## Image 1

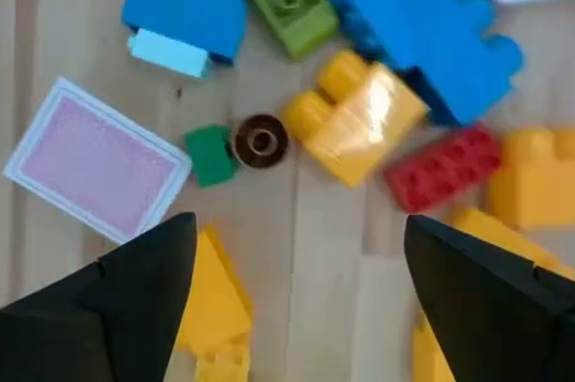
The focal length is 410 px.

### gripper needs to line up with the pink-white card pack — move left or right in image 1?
left

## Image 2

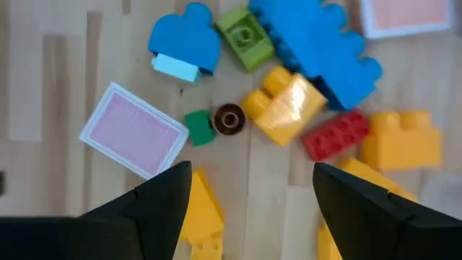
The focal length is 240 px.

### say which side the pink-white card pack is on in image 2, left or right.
left

